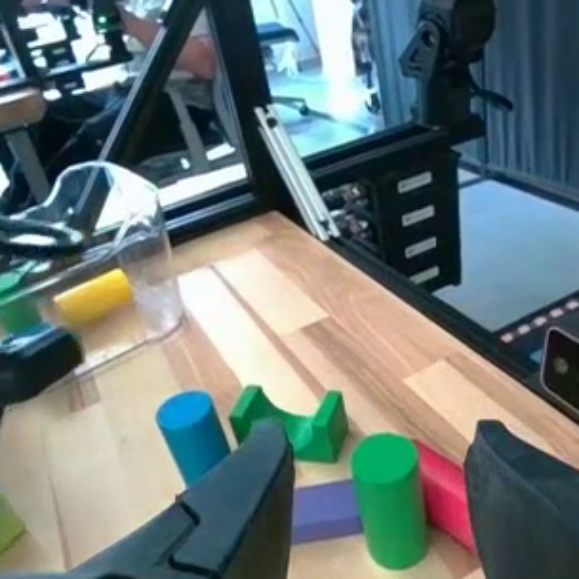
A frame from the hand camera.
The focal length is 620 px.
<question>Tapping the blue cylinder at (189, 423) on its left edge sends it which way, away from the centre or toward the centre of the image?
[A] away from the centre [B] toward the centre</question>
<answer>B</answer>
<question>Is it false that the green cylinder at (387, 492) sits right of the photo's centre?
[A] no [B] yes</question>
<answer>A</answer>
<question>If a grasp were aimed at the exact centre of this view, on which side of the green cylinder at (387, 492) would the gripper close, right or left?
[A] left [B] right</question>
<answer>A</answer>
